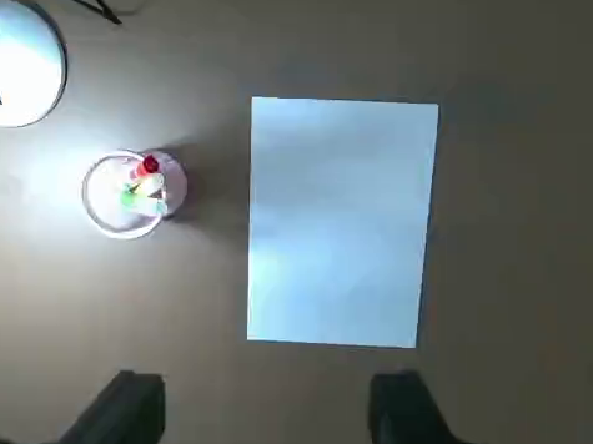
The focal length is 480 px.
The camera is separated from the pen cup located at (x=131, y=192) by 53 centimeters.
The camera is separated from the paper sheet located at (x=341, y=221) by 58 centimeters.
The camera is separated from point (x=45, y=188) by 58 centimeters.
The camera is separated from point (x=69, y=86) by 56 centimeters.
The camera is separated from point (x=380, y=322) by 60 centimeters.
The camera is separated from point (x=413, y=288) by 59 centimeters.
